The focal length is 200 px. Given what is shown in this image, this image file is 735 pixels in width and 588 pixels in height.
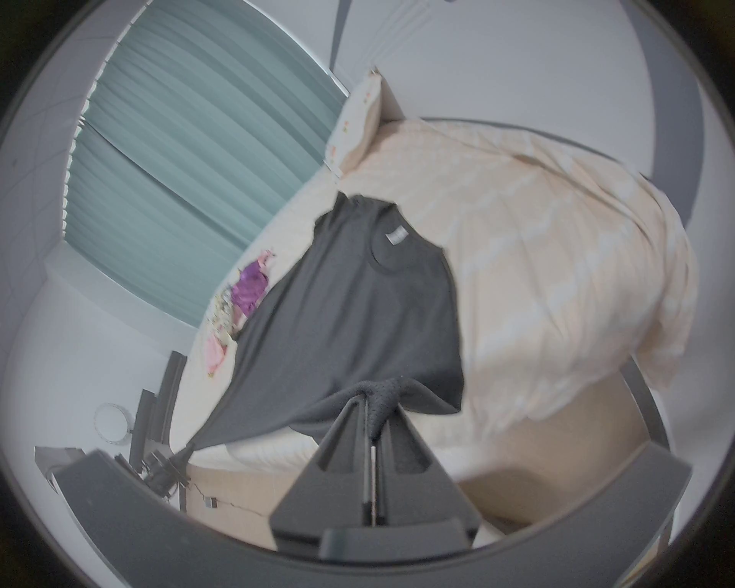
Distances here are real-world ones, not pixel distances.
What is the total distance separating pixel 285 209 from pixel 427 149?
1.050 m

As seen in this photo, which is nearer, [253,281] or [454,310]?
[454,310]

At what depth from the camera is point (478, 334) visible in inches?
6.59

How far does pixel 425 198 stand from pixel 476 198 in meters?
0.098

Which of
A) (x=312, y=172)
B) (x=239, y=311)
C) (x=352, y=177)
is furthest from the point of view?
(x=312, y=172)

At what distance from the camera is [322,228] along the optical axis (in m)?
0.501

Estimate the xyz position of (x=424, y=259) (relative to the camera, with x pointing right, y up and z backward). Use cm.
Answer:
(7.3, 4.3, -24.1)

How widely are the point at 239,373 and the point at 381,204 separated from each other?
0.517m

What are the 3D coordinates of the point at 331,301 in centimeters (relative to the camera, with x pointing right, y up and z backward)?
(-5.8, -1.3, -33.0)

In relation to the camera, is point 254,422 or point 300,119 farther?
point 300,119

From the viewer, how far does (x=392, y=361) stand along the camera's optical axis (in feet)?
0.674

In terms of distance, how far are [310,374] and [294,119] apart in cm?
174.3

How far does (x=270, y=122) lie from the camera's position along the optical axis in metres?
1.106

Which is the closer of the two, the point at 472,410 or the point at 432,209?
the point at 472,410

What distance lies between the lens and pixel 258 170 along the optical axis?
132.0cm

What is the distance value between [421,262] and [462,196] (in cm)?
12.7

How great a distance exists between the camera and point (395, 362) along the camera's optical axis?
202mm

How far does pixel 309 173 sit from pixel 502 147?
5.252 ft

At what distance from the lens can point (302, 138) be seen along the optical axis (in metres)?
1.259

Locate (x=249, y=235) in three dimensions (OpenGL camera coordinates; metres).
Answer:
(-1.100, 0.546, -1.653)

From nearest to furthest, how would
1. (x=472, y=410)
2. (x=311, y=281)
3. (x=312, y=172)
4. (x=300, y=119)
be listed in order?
(x=472, y=410) < (x=311, y=281) < (x=300, y=119) < (x=312, y=172)

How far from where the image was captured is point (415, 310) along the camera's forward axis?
217 millimetres

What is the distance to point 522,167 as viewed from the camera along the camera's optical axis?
0.213 meters
